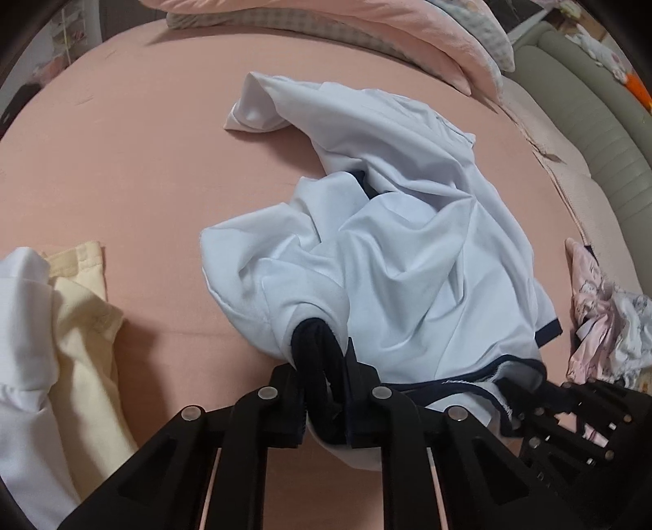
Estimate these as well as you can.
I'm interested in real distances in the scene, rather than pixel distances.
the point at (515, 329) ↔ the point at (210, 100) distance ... 39.2 cm.
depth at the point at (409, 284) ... 13.7 cm.
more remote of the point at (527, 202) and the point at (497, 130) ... The point at (497, 130).
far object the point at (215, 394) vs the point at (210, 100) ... The point at (210, 100).
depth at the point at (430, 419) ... 6.5 cm.
